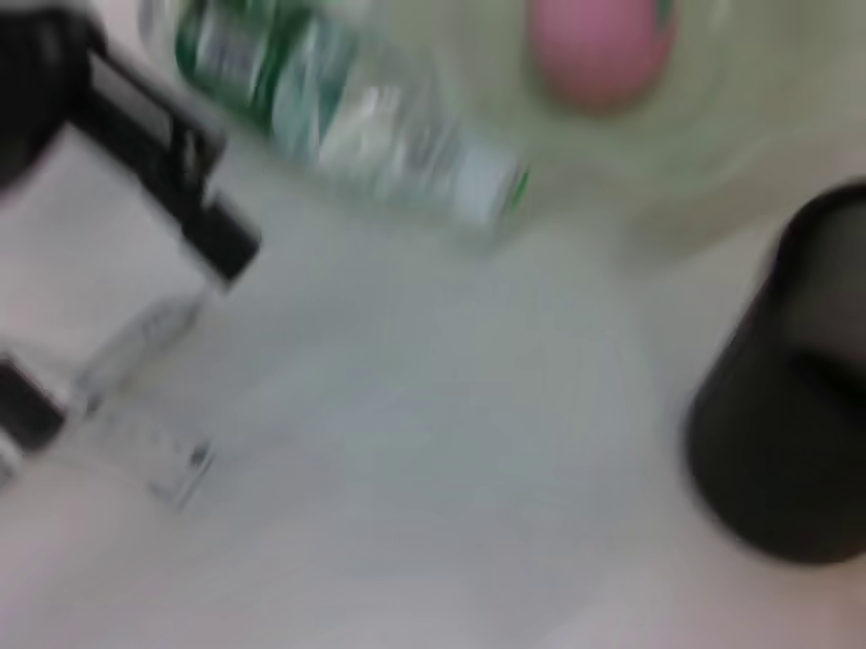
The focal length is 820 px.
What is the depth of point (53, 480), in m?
0.303
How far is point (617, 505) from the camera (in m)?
0.289
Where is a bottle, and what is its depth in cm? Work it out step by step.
Position in the image: (341, 100)
Opposite edges: (290, 158), (376, 36)
Size in the image = √((376 - 290)² + (158 - 36)²) = 149 px
True size ≈ 5.8 cm
Distance = focal length · true size / size in the image = 820 · 5.8 / 149 = 31.9 cm
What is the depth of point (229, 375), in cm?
31.9
